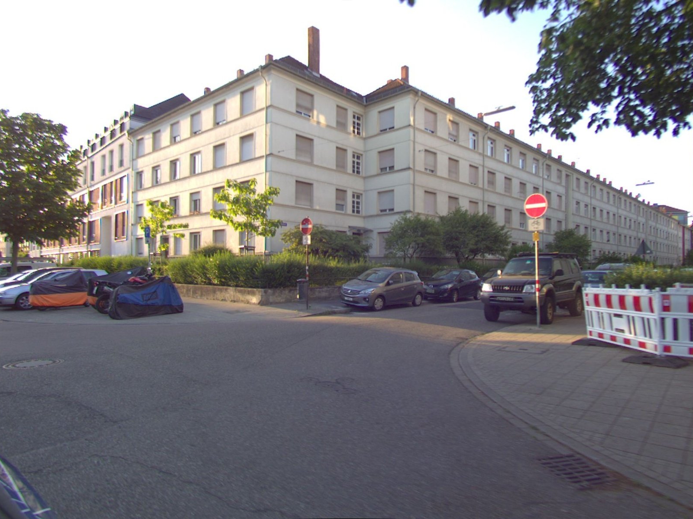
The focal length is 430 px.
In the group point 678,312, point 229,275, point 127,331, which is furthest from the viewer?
point 229,275

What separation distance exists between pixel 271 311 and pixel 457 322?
6186 millimetres

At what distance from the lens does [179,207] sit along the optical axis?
115 ft

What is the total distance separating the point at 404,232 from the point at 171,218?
20.7 meters

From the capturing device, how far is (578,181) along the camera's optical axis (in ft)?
187

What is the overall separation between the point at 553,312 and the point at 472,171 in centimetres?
2762

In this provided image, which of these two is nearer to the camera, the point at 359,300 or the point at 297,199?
the point at 359,300

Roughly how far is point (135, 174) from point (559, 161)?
1816 inches

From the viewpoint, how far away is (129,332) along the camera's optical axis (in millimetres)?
10007

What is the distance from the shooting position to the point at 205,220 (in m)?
32.3

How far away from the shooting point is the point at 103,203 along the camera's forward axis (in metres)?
47.9

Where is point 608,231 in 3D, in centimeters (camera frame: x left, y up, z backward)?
(-4066, 427, -6670)

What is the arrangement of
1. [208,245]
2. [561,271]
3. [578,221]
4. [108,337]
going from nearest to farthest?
[108,337], [561,271], [208,245], [578,221]

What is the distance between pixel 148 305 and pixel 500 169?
116ft

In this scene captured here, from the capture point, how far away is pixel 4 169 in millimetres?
21042

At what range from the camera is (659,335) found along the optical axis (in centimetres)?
655

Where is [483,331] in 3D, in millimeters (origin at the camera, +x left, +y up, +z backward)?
(-3358, -1711, -10582)

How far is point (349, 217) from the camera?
107ft

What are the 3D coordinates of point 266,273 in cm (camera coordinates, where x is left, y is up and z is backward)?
(300, -50, -1628)

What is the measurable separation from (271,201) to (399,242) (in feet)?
25.1

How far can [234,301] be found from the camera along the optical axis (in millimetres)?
17171

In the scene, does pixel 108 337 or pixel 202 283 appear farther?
pixel 202 283

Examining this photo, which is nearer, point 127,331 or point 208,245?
point 127,331
